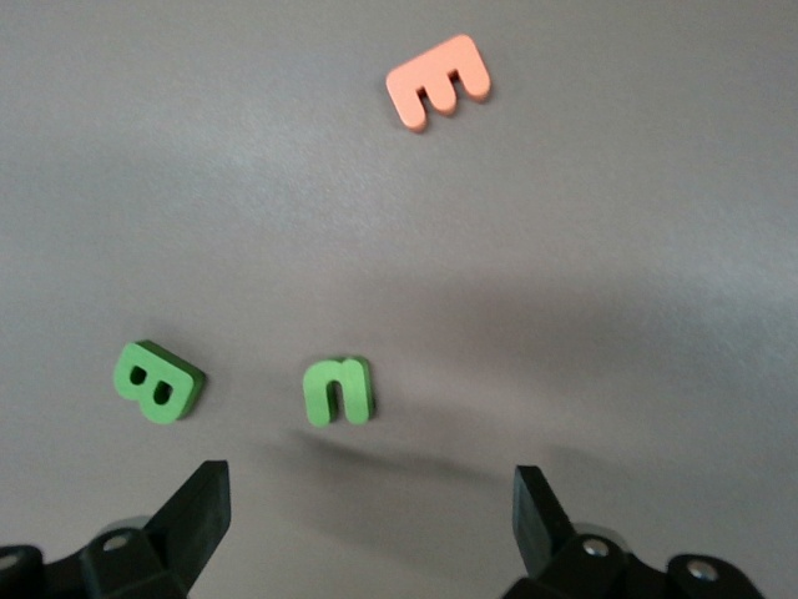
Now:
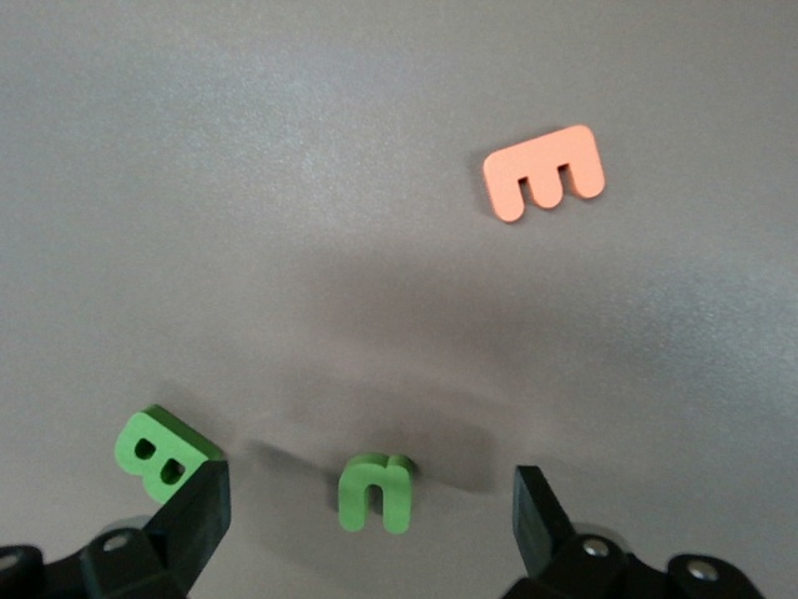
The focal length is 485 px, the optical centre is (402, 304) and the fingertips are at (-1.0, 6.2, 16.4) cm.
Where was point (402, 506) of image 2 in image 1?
[359, 395]
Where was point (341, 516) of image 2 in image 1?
[308, 414]
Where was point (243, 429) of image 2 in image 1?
[220, 350]
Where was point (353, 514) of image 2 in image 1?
[319, 411]
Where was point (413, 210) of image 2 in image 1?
[337, 133]
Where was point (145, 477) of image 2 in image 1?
[140, 401]
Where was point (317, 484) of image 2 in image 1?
[287, 392]
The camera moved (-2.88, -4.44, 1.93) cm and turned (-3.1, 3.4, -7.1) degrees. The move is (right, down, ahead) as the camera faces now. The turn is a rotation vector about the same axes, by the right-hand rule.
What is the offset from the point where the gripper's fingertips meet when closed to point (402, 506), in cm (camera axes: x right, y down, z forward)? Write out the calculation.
Match in image 1: (359, 395)
Lens distortion: small
With the camera's turn undone = (359, 395) rotated by (3.1, -3.4, 7.1) degrees = (321, 361)
Disparity in y = 361 - 506 = -145 px
Pixels from centre = 361 - 304 = 57 px
Depth = (focal length * move down - pixels from centre * move ahead) / disparity = (485 * (-4.44) - 57 * 1.93) / (-145) = (-2153.4 - 110.01) / (-145) = -2263.41 / (-145) = 15.6 cm
Right of the camera = (x - centre x) * depth / focal length = (402 - 402) * 15.6 / 485 = 0.0 cm
Down from the camera = (y - centre y) * depth / focal length = (506 - 304) * 15.6 / 485 = 6.5 cm
From the fingertips = (right, down, depth) - fingertips = (0.0, 6.5, 15.6) - (-1.0, 6.2, 16.4) = (1.0, 0.3, -0.8) cm
Is that point where the fingertips would close? yes
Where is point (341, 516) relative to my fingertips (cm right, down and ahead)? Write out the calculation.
Match in image 1: (308, 414)
Lens distortion: small
With the camera's turn undone = (308, 414) rotated by (3.1, -3.4, 7.1) degrees = (268, 374)
Disparity in y = 374 - 516 = -142 px
Pixels from centre = 374 - 304 = 70 px
Depth = (focal length * move down - pixels from centre * move ahead) / disparity = (485 * (-4.44) - 70 * 1.93) / (-142) = (-2153.4 - 135.1) / (-142) = -2288.5 / (-142) = 16.1 cm
Right of the camera = (x - centre x) * depth / focal length = (341 - 402) * 16.1 / 485 = -2.0 cm
Down from the camera = (y - centre y) * depth / focal length = (516 - 304) * 16.1 / 485 = 7.0 cm
From the fingertips = (right, down, depth) - fingertips = (-2.0, 7.0, 16.1) - (-1.0, 6.2, 16.4) = (-1.0, 0.8, -0.3) cm
Is that point where the fingertips would close? yes
